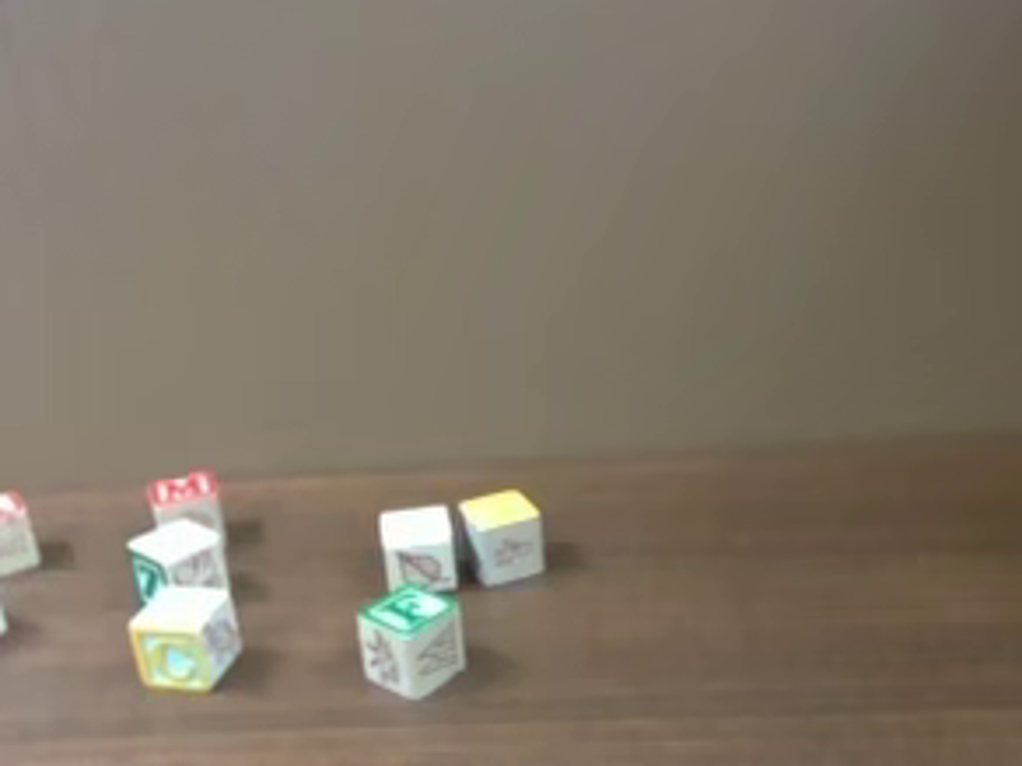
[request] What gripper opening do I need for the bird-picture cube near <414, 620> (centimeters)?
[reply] about 3.9 cm
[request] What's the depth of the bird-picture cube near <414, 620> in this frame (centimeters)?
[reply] about 43.5 cm
